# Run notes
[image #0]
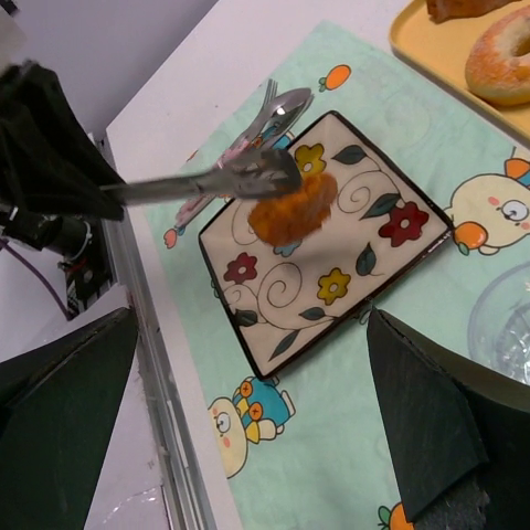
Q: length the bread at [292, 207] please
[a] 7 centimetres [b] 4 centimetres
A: a
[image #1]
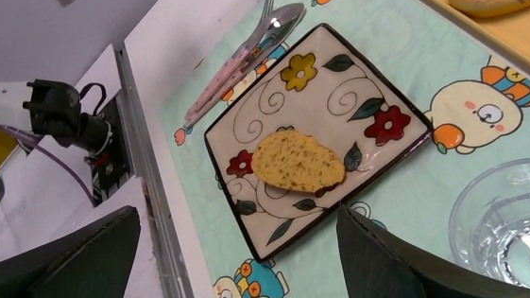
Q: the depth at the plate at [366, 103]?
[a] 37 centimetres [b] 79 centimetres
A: a
